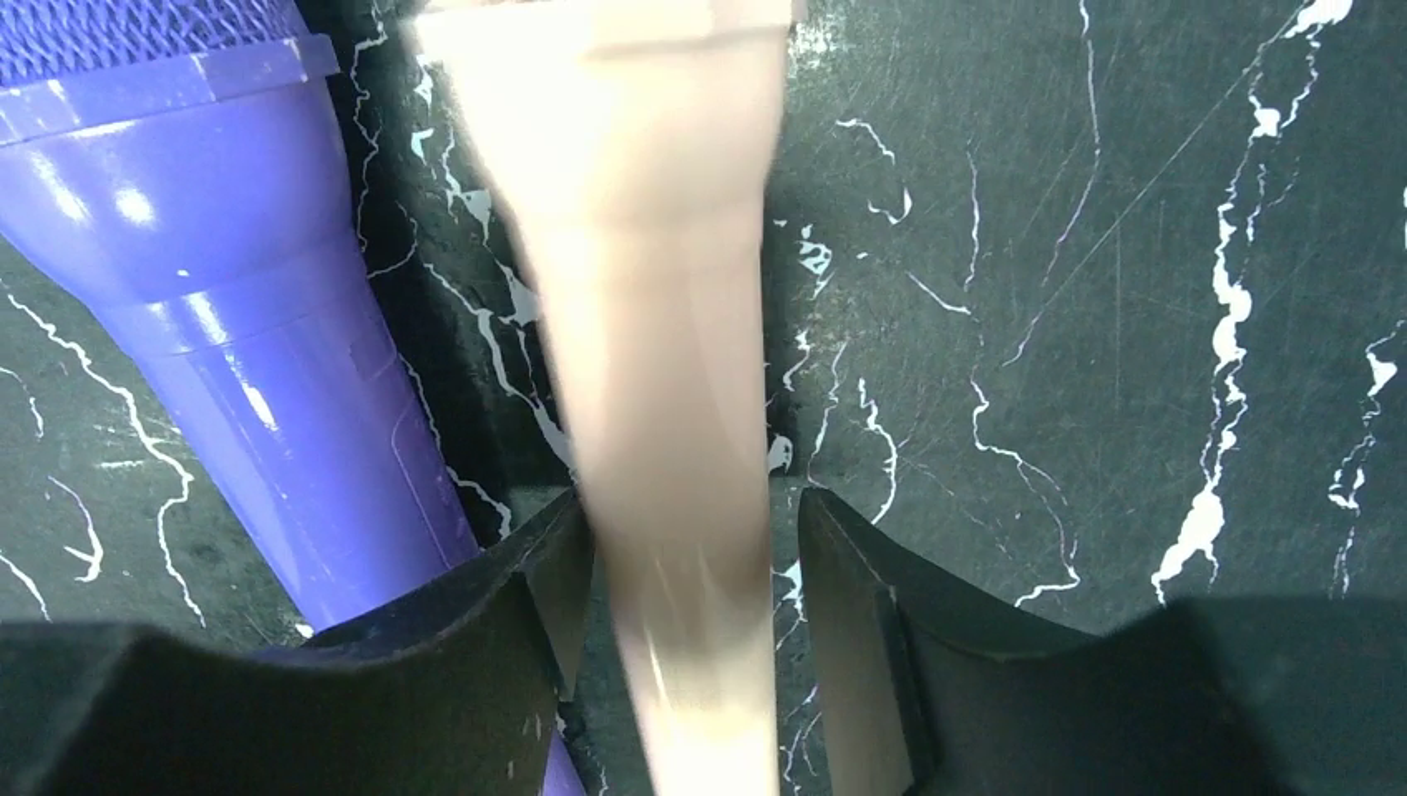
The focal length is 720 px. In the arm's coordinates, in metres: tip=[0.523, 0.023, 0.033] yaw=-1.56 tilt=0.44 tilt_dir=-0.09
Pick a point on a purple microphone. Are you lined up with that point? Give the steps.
Purple microphone: at (178, 191)
Going straight down, the gripper lands at: (695, 497)
Gap right in the picture ≈ -0.065 m
Gap up in the picture ≈ 0.067 m
Picture right, in the arm's axes = (cos(yaw), sin(yaw)) = (cos(-1.56), sin(-1.56)) = (0.011, -1.000)
Picture up, in the arm's axes = (-sin(yaw), cos(yaw)) = (1.000, 0.011)
Move = gap right × picture right + gap up × picture up = -0.065 × (0.011, -1.000) + 0.067 × (1.000, 0.011) = (0.066, 0.066) m
Target = tip + move = (0.523, 0.023) + (0.066, 0.066) = (0.589, 0.089) m
Distance to move = √(0.066² + 0.066²) = 0.093 m
Lined up (within 0.02 m)? 0.093 ≥ 0.02, so no
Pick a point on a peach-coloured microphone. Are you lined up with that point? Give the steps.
Peach-coloured microphone: at (618, 92)
Going straight down, the gripper lands at: (695, 497)
Gap right in the picture ≈ -0.011 m
Gap up in the picture ≈ 0.078 m
Picture right, in the arm's axes = (cos(yaw), sin(yaw)) = (cos(-1.56), sin(-1.56)) = (0.011, -1.000)
Picture up, in the arm's axes = (-sin(yaw), cos(yaw)) = (1.000, 0.011)
Move = gap right × picture right + gap up × picture up = -0.011 × (0.011, -1.000) + 0.078 × (1.000, 0.011) = (0.078, 0.012) m
Target = tip + move = (0.523, 0.023) + (0.078, 0.012) = (0.601, 0.035) m
Distance to move = √(0.078² + 0.012²) = 0.079 m
Lined up (within 0.02 m)? 0.079 ≥ 0.02, so no
